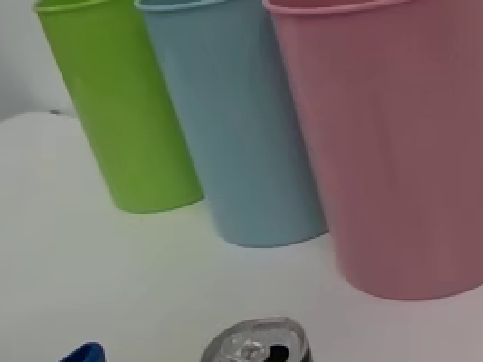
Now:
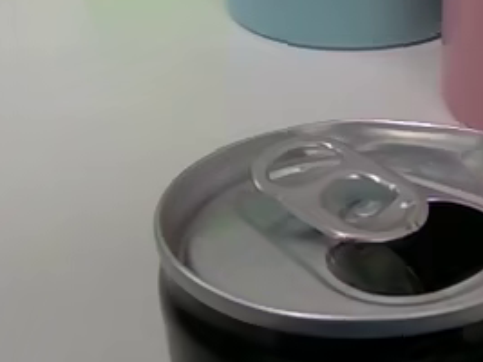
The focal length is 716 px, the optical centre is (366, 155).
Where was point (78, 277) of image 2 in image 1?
out of view
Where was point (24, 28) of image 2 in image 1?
[96, 264]
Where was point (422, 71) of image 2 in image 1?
[325, 251]
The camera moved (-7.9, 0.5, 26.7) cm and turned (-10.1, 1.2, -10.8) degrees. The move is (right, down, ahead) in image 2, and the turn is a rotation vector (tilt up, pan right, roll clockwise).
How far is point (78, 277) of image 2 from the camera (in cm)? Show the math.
Same point in image 1: out of view, so can't triangulate
Estimated depth: about 23.2 cm
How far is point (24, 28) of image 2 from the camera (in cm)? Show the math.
Same point in image 1: (96, 264)
Lens distortion: small
Without the rotation = (96, 264) rotated by (10.1, -1.2, 10.8) degrees = (76, 84)
Parallax in y = 84 - 28 = 56 px
Pixels from centre = 84 - 155 = -71 px
Depth = (focal length * move down - pixels from centre * move ahead) / parallax = (716 * 0.5 - (-71) * 26.7) / 56 = (358 - (-1895.7)) / 56 = 2253.7 / 56 = 40.2 cm
